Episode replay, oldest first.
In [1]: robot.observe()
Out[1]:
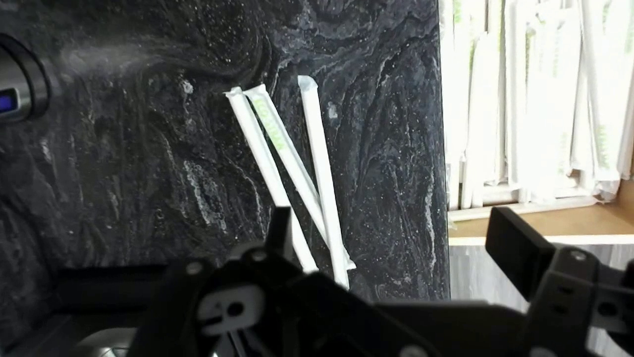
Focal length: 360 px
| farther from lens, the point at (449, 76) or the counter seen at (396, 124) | the point at (449, 76) |
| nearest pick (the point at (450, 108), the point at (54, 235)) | the point at (450, 108) |
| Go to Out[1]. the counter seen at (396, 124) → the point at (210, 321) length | 11.3 inches |
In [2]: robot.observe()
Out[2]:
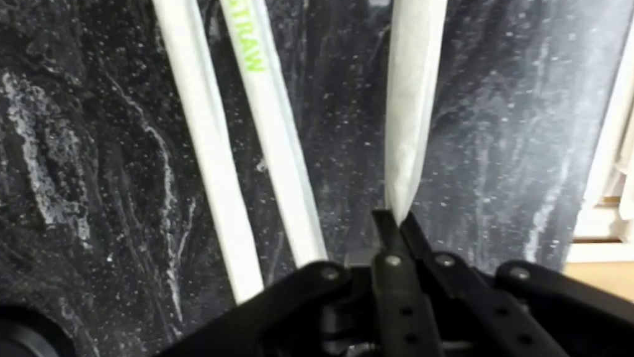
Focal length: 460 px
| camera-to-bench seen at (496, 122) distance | 8.4 inches |
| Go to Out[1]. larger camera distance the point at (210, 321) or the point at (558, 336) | the point at (210, 321) |
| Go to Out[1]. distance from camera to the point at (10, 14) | 15.9 inches |
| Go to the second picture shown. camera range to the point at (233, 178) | 9.1 inches |
